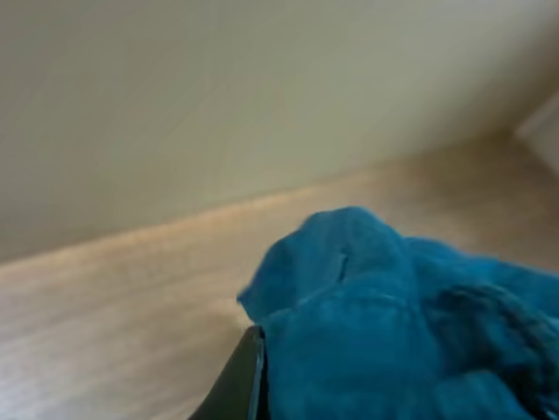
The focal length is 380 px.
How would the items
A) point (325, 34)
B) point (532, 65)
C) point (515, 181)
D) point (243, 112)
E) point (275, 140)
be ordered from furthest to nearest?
point (515, 181) > point (532, 65) > point (275, 140) > point (243, 112) > point (325, 34)

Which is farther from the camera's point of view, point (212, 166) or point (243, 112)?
point (212, 166)

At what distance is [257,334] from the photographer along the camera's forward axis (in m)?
0.086

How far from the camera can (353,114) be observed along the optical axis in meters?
0.541

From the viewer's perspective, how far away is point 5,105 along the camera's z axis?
30.6 cm

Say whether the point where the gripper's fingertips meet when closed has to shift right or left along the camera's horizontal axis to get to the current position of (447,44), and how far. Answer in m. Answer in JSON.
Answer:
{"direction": "right", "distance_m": 0.228}

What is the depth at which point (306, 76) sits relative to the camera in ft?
1.433

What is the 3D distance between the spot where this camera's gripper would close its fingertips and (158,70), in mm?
317

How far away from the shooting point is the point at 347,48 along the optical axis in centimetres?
43.1

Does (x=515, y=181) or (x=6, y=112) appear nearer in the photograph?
(x=6, y=112)

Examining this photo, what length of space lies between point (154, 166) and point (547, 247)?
676 millimetres

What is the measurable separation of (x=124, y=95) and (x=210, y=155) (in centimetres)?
14.2

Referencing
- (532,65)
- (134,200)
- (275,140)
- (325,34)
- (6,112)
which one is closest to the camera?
(6,112)

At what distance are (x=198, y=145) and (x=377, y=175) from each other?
1.189ft

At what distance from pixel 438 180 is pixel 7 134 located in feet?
2.176

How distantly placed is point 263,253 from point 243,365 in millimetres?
474

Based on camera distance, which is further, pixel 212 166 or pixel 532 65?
pixel 532 65

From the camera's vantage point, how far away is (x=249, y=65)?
0.388m

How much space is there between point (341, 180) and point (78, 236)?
417 mm

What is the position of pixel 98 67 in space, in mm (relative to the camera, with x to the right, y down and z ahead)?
(-154, -121, 317)

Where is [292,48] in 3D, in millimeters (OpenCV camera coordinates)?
(14, -169, 395)

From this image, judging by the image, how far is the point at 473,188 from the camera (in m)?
0.722

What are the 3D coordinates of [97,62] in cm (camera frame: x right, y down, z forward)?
(-15.3, -12.4, 31.3)

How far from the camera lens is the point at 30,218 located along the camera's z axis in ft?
1.372

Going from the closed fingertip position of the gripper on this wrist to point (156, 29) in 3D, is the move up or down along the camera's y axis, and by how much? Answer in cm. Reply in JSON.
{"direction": "up", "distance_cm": 18.5}

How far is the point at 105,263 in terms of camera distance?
483mm

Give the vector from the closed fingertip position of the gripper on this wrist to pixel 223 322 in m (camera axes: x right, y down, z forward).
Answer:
(-0.069, 0.107, 0.377)
